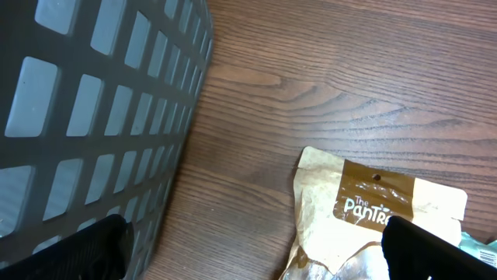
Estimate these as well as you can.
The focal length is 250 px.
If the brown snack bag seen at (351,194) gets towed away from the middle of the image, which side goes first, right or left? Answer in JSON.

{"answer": "right"}

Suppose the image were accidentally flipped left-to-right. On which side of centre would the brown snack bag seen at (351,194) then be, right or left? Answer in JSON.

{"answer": "left"}

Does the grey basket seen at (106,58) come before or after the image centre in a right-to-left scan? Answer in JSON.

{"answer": "after"}

